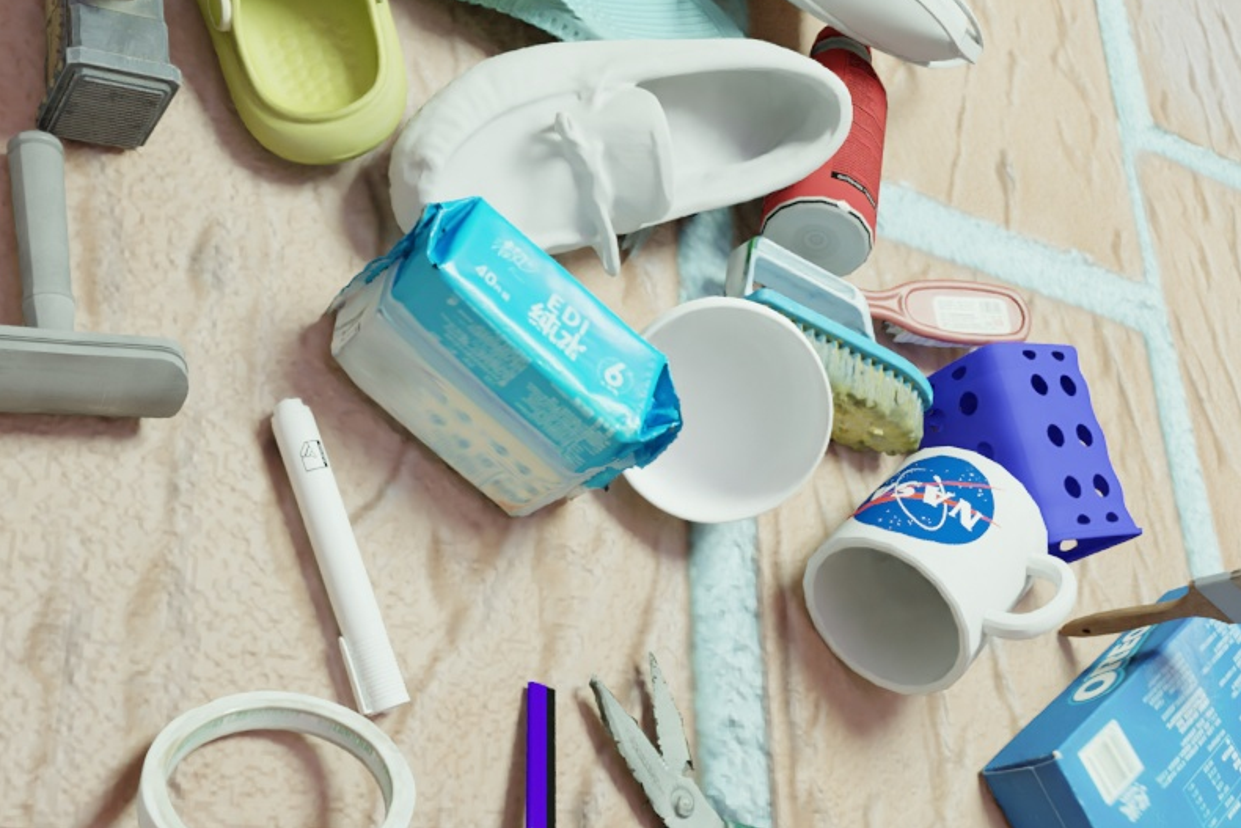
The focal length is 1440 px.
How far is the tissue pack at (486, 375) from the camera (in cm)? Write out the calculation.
Opposite edges: (393, 248), (646, 466)
True span across the line of sight ~ 14.2 cm
Span in pixels = sqrt((646 - 393)**2 + (466 - 248)**2) = 334 px
Depth = focal length * true span / span in pixels = 1440 * 14.2 / 334 = 61.2 cm
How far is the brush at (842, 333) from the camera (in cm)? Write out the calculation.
Opposite edges: (754, 236), (910, 453)
True span across the line of sight ~ 14.2 cm
Span in pixels = sqrt((910 - 754)**2 + (453 - 236)**2) = 267 px
Depth = focal length * true span / span in pixels = 1440 * 14.2 / 267 = 76.6 cm
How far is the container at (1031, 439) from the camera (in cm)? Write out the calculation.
Opposite edges: (986, 344), (1065, 562)
True span across the line of sight ~ 12.9 cm
Span in pixels = sqrt((1065 - 986)**2 + (562 - 344)**2) = 232 px
Depth = focal length * true span / span in pixels = 1440 * 12.9 / 232 = 80.1 cm
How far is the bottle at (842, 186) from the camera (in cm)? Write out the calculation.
Opposite edges: (866, 46), (801, 257)
True span across the line of sight ~ 12.5 cm
Span in pixels = sqrt((866 - 801)**2 + (257 - 46)**2) = 221 px
Depth = focal length * true span / span in pixels = 1440 * 12.5 / 221 = 81.4 cm
